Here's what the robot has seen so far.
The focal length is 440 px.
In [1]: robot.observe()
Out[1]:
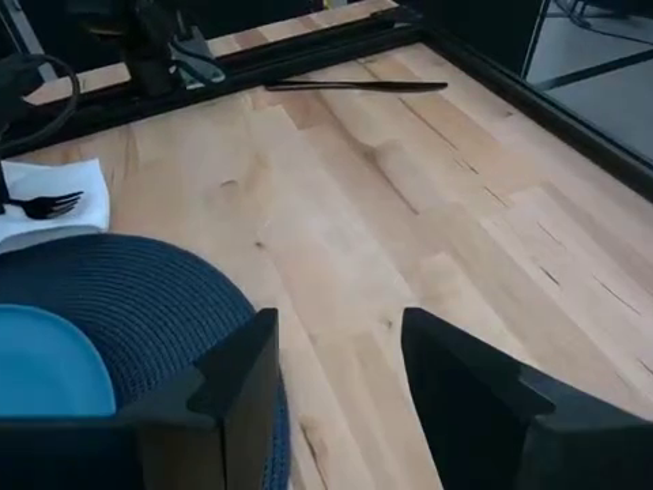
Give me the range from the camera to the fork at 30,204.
In camera coordinates, the fork at 30,204 has a depth of 42.4 cm.

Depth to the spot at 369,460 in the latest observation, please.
The spot at 369,460 in the latest observation is at a depth of 26.2 cm.

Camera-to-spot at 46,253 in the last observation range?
The distance between the lens and the spot at 46,253 in the last observation is 38.8 cm.

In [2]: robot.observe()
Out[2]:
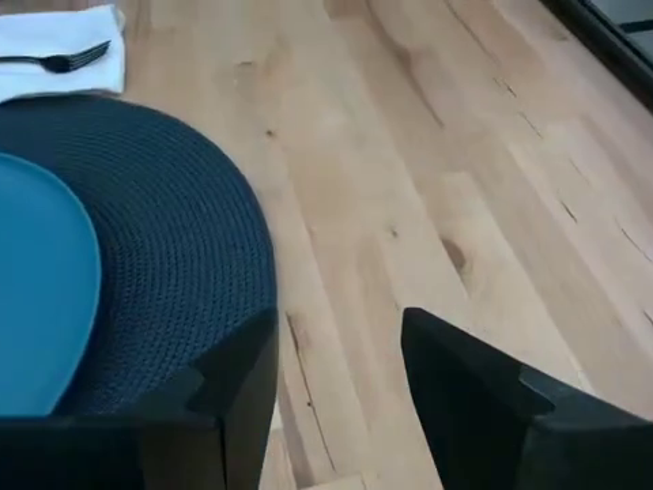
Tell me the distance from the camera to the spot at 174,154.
Measured from the camera, the spot at 174,154 is 33.7 cm away.

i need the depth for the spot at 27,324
The distance from the camera to the spot at 27,324 comes out to 25.3 cm.

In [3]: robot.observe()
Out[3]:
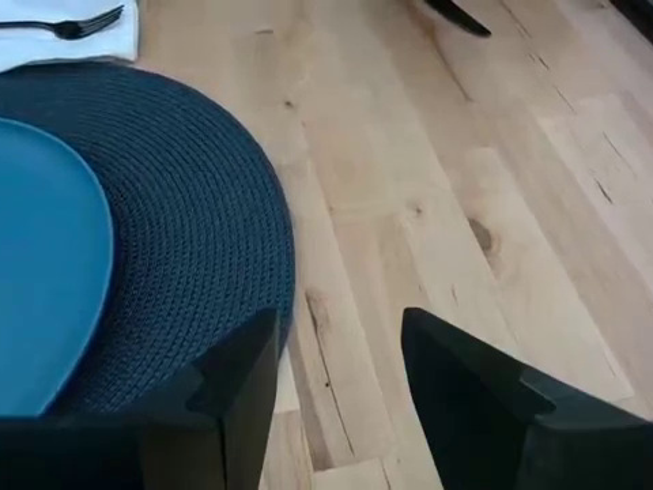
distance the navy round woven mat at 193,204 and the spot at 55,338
The distance from the navy round woven mat at 193,204 to the spot at 55,338 is 11.4 cm.

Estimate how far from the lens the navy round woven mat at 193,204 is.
Along the camera's viewing axis, the navy round woven mat at 193,204 is 28.8 cm out.

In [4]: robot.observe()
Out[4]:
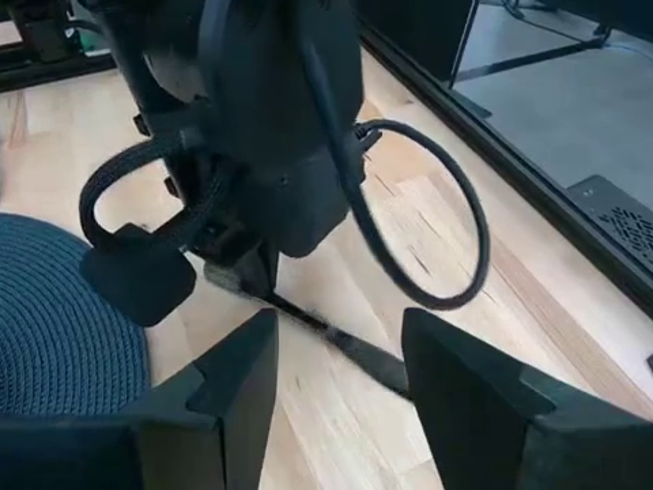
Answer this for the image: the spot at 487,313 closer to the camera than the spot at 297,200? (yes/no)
No

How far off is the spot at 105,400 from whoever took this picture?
The z-distance from the camera to the spot at 105,400 is 27.1 cm.

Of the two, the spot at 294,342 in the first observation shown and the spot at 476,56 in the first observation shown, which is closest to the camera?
Depth-wise, of the spot at 294,342 in the first observation shown and the spot at 476,56 in the first observation shown, the nearer is the spot at 294,342 in the first observation shown.

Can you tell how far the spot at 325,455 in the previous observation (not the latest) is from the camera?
Measured from the camera, the spot at 325,455 in the previous observation (not the latest) is 21.9 cm away.

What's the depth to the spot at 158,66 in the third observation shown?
Looking through the camera, the spot at 158,66 in the third observation shown is about 36.2 cm away.

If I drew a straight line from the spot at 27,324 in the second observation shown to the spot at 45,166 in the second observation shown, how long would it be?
Between the spot at 27,324 in the second observation shown and the spot at 45,166 in the second observation shown, the distance is 13.5 cm.

